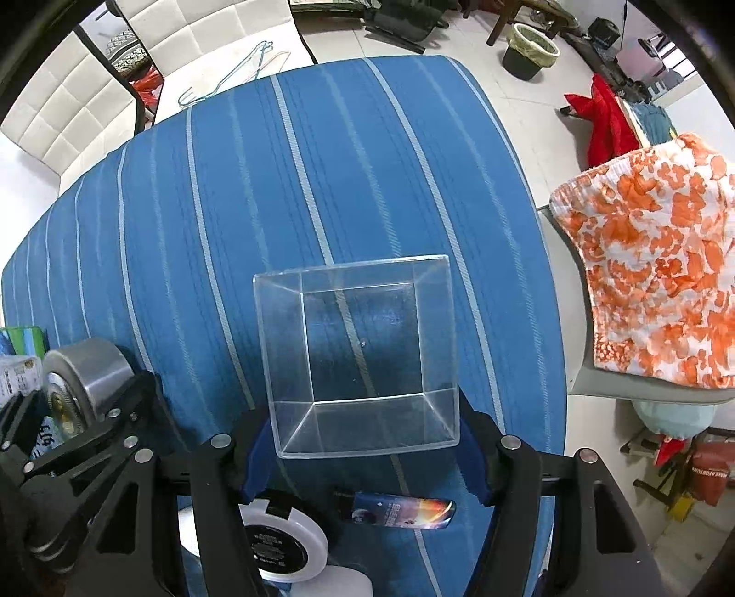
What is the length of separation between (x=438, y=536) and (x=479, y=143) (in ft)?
0.859

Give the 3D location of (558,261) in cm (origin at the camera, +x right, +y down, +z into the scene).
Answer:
(38.4, -9.7, 46.1)

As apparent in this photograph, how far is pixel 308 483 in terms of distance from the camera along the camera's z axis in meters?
0.144

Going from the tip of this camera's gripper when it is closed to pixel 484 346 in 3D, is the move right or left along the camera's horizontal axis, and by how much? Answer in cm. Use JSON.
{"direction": "right", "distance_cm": 6.4}

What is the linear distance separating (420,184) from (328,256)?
6.3cm

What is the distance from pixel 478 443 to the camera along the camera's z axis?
75mm

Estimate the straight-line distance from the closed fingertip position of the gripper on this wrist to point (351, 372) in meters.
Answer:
0.017

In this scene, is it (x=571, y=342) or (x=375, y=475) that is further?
(x=571, y=342)

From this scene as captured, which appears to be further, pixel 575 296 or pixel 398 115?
pixel 575 296

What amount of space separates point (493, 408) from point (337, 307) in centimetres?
10.6

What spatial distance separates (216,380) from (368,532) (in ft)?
0.455

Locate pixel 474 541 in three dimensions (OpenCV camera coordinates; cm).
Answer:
(8.2, 17.5, 14.7)

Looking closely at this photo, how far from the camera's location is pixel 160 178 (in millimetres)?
133

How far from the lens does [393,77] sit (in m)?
0.138

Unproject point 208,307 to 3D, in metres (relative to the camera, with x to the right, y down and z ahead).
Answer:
(-0.085, -0.001, 0.137)

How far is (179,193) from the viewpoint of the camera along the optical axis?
0.134 meters

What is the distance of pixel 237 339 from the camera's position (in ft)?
0.454

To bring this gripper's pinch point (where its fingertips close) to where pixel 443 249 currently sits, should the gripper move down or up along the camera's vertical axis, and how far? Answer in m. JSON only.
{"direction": "up", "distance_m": 0.068}

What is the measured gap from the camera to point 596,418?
0.682m

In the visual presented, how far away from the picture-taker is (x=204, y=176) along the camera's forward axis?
135 mm

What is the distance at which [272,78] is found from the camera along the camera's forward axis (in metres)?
0.135

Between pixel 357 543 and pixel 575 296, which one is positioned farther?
pixel 575 296

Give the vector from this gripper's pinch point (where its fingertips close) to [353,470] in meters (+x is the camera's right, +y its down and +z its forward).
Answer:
(-0.008, 0.057, 0.016)

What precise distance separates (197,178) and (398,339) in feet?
0.496

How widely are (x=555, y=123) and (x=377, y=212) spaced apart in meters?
1.441
